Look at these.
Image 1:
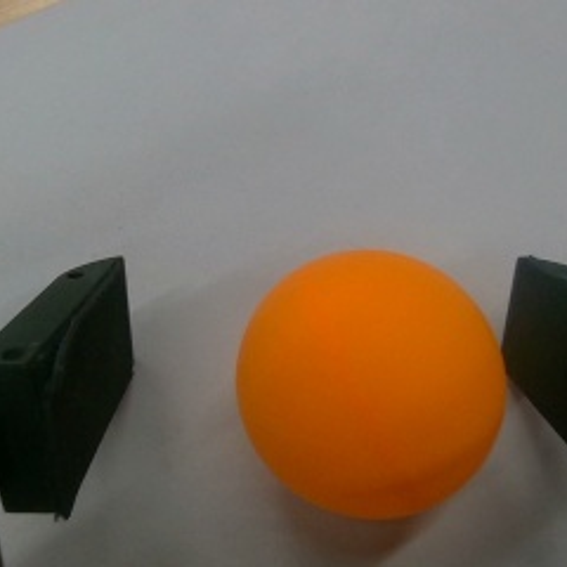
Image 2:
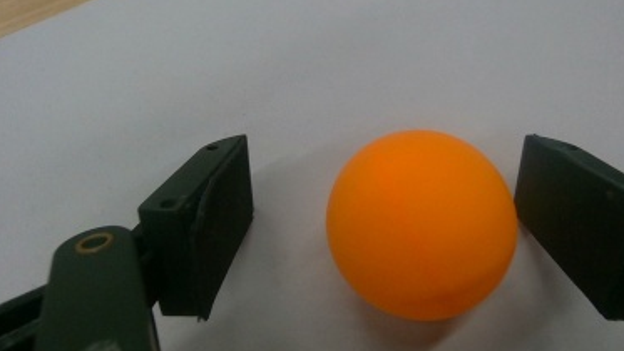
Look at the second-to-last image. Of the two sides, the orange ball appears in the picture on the right.
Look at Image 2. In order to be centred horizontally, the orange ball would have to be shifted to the left.
